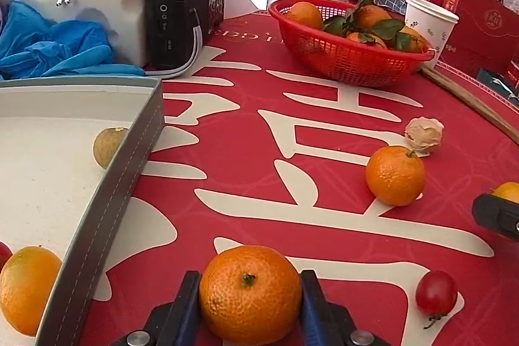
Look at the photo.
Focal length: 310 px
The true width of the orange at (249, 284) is thirty-five millimetres.
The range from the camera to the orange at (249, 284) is ninety-eight millimetres.
